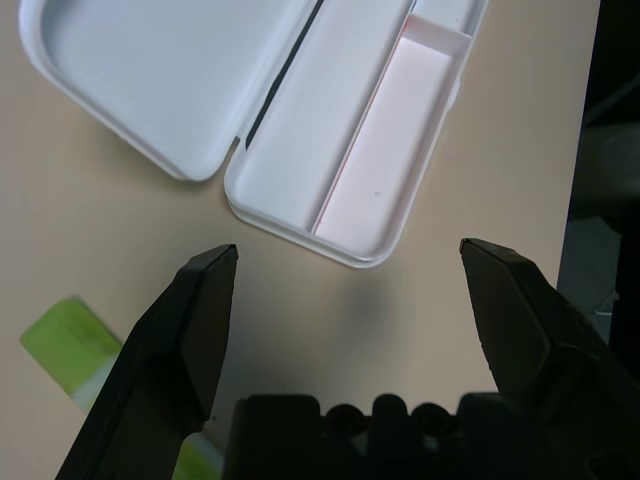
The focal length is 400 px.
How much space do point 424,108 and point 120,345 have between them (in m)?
0.19

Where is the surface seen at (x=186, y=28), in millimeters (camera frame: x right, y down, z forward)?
(-53, -84, 155)

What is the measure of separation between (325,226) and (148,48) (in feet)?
0.34

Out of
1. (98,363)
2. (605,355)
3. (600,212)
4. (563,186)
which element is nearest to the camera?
(605,355)

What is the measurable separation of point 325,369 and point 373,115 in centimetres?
13.2

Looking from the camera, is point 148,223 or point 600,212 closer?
point 148,223

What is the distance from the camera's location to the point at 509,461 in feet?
0.18

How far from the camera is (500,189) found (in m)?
0.21

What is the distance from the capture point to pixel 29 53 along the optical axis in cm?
11.5

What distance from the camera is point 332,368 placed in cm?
17.8

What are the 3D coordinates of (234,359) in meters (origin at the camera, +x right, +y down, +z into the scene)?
(-0.038, 0.052, 0.175)

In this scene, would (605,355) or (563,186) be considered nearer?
(605,355)

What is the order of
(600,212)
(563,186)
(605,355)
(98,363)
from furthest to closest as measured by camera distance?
(600,212) > (563,186) > (98,363) > (605,355)

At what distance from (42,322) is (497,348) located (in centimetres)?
17.4

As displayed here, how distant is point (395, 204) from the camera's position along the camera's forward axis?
7.85 inches

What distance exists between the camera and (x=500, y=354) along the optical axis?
0.10 metres

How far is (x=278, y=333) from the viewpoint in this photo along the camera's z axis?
0.588 feet

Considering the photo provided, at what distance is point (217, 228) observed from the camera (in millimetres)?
188

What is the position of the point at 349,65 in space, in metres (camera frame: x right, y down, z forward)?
(0.016, -0.096, 0.214)

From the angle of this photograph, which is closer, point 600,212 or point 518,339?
point 518,339

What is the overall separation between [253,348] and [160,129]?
0.330 ft

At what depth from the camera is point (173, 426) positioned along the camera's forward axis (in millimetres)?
82

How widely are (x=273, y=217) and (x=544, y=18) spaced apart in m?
0.21
